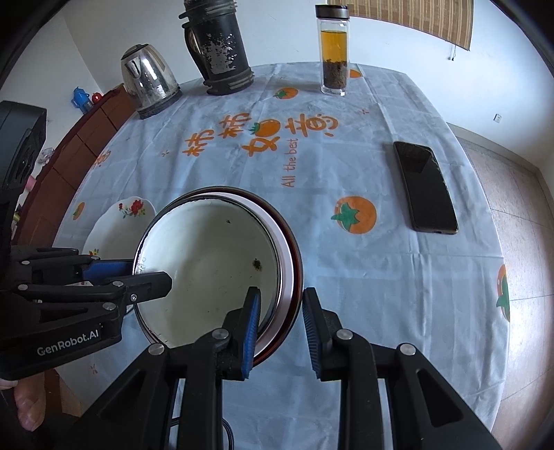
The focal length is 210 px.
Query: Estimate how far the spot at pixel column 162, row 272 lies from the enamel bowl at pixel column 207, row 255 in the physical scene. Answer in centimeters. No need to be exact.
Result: 4cm.
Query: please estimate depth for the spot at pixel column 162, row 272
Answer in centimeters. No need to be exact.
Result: 13cm.
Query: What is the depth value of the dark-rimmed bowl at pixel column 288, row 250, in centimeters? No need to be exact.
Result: 12cm.
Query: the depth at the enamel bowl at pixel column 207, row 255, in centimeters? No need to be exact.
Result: 17cm.
